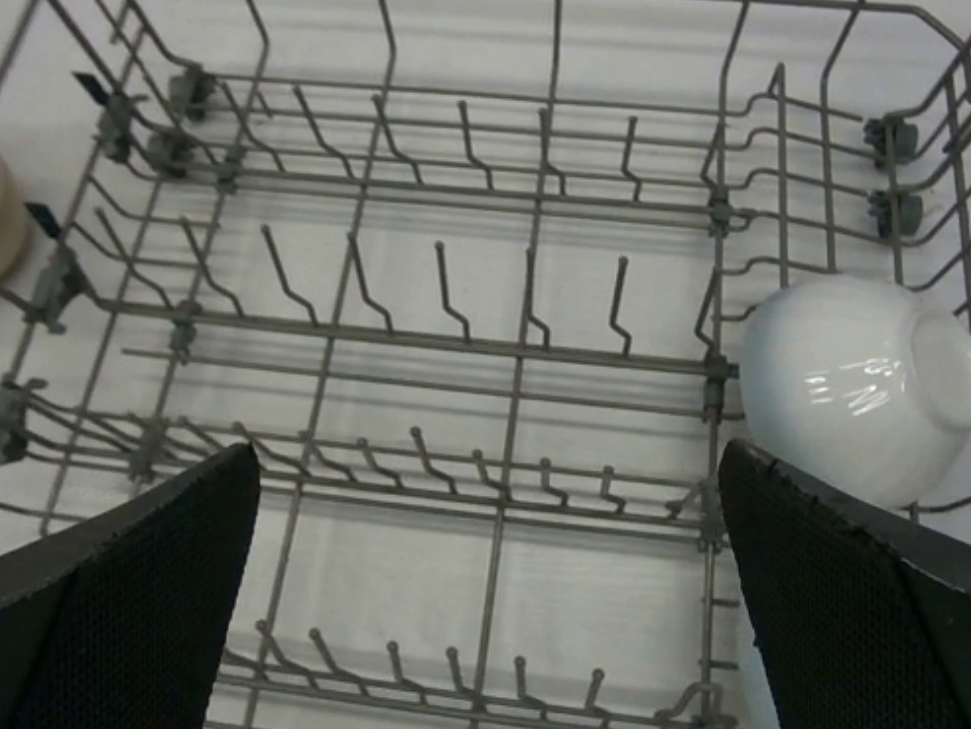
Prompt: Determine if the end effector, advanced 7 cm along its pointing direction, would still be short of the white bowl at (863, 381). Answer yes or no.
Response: Yes

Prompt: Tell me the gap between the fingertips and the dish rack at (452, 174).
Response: About 38 cm

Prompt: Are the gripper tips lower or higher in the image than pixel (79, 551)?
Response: Higher

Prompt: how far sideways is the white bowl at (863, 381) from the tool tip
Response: 16 cm to the right

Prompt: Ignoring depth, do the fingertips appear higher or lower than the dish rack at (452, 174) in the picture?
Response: Lower

